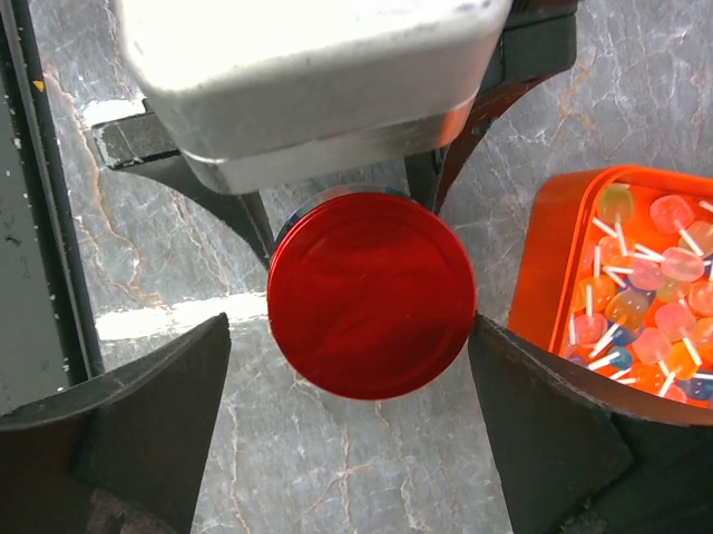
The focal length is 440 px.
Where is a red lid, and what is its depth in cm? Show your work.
Pixel: (372, 280)
Edge pixels: (267, 295), (475, 295)
Apparent size = 475 - 267 = 208 px
Actual size ≈ 6.2 cm
Depth = focal length * actual size / apparent size = 440 * 6.2 / 208 = 13.1 cm
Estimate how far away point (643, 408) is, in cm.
7.3
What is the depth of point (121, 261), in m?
0.258
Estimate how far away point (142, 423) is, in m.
0.088
